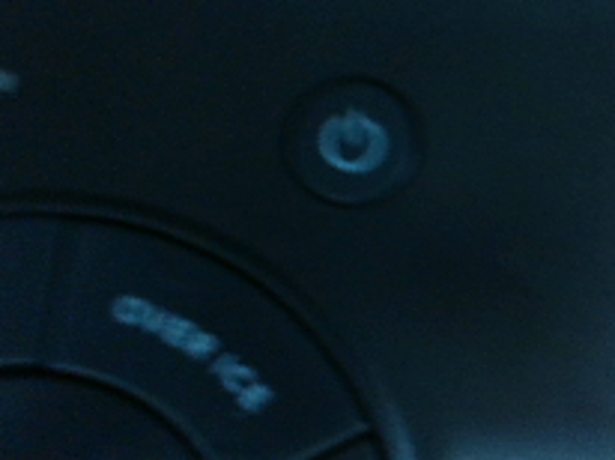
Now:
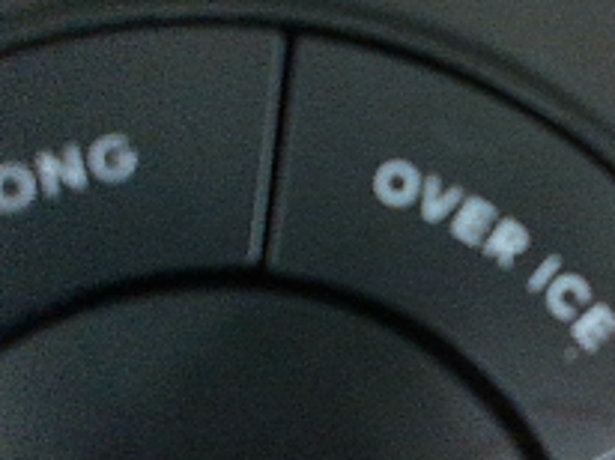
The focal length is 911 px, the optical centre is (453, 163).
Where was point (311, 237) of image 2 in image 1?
[74, 342]
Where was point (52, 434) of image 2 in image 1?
out of view
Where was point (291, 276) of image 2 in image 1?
[59, 367]
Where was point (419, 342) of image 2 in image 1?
[139, 408]
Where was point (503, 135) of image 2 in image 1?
[201, 277]
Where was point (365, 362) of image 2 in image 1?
[104, 421]
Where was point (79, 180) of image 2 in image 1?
out of view
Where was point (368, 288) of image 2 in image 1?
[108, 374]
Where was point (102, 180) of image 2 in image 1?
out of view
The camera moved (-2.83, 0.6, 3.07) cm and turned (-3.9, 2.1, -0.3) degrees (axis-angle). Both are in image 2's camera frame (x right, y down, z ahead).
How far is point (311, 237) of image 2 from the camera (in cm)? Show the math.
In image 1: (74, 342)
Lens distortion: small
Corrected for the turn = (74, 342) rotated by (3.9, -2.1, 0.3) degrees = (38, 279)
Parallax in x = 38 - 311 = -273 px
Pixels from centre = 38 - 453 = -415 px
Depth = (focal length * move right - pixels from centre * move ahead) / parallax = (911 * (-2.83) - (-415) * 3.07) / (-273) = (-2578.13 - (-1274.05)) / (-273) = -1304.08 / (-273) = 4.8 cm
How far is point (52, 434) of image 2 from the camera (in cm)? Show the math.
In image 1: out of view, so can't triangulate
Depth ≈ 4.6 cm
